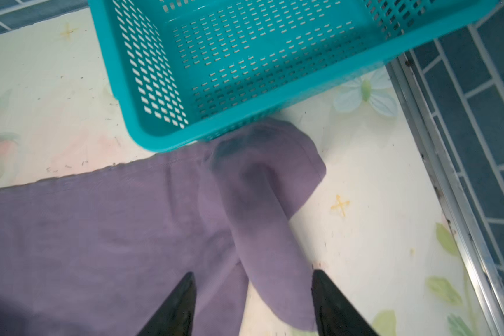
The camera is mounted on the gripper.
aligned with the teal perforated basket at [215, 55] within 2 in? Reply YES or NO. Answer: NO
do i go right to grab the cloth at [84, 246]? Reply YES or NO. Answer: NO
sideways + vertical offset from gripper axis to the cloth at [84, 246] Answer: left 22.6 cm, down 12.5 cm
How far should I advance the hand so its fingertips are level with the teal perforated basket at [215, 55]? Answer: 27.5 cm
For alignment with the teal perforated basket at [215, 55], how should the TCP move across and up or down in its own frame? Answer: left 5.3 cm, up 9.3 cm
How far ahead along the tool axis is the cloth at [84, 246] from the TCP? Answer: 13.0 cm
